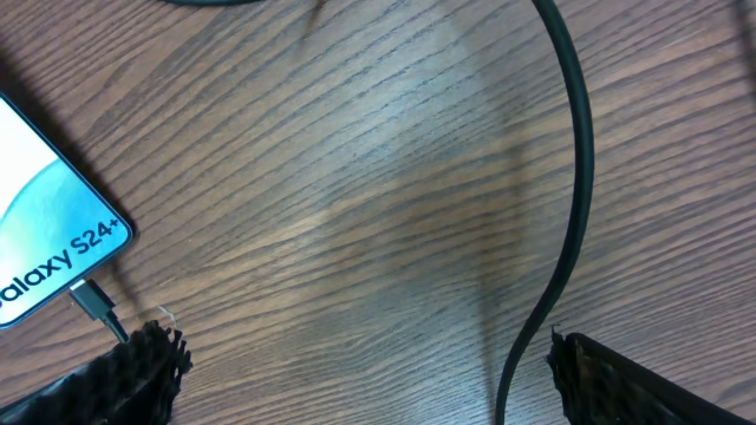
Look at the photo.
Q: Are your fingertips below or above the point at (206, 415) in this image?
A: above
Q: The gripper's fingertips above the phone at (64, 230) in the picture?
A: no
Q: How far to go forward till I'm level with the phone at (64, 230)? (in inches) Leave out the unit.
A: 4.7
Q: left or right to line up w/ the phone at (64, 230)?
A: left
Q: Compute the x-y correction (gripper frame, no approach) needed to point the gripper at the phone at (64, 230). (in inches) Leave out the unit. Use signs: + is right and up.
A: (-7.1, -1.2)
